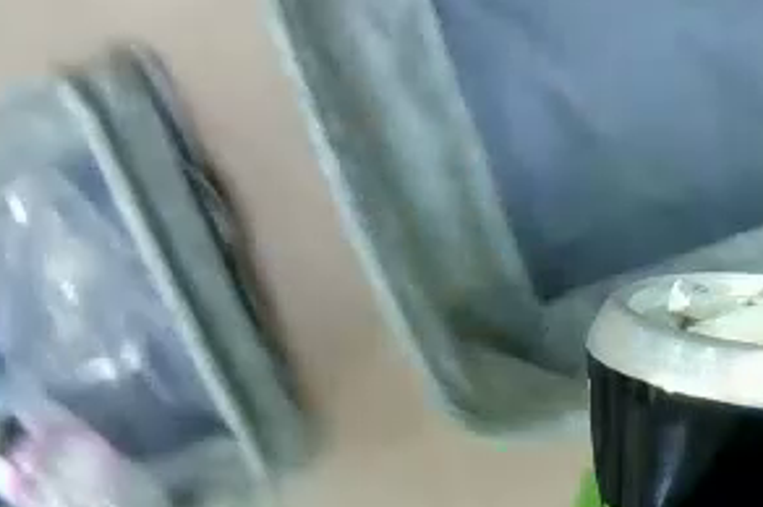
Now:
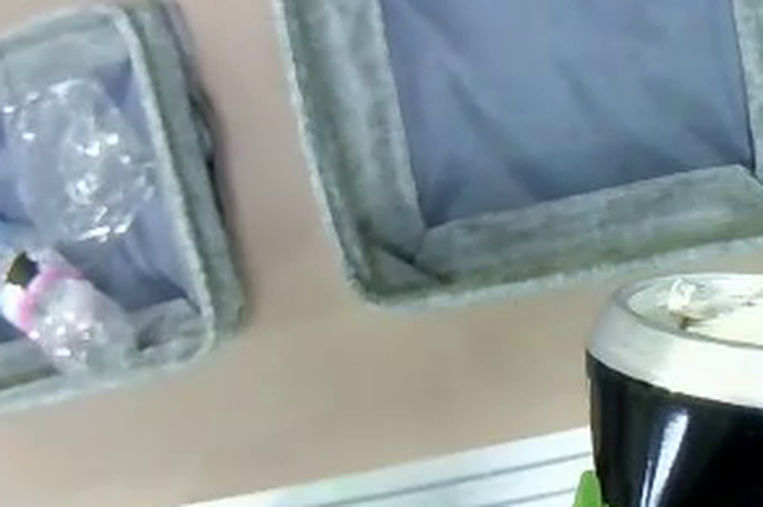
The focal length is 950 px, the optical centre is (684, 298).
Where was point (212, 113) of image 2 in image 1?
[230, 193]
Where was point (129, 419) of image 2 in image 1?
out of view
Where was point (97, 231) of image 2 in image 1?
[100, 365]
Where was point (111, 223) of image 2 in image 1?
[115, 352]
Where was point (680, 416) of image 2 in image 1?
moved
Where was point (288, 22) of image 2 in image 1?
[297, 52]
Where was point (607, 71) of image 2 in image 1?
out of view
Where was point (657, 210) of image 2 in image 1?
out of view
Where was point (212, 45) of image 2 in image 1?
[207, 97]
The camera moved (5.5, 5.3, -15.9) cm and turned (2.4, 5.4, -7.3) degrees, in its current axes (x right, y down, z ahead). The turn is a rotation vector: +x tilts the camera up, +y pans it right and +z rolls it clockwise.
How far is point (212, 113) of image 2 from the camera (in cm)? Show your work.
Same point in image 1: (230, 193)
Lens distortion: too large to triangulate
Depth by eye ~ 53.4 cm
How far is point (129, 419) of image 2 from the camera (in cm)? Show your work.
Same point in image 1: out of view, so can't triangulate
Depth by eye ~ 58.3 cm
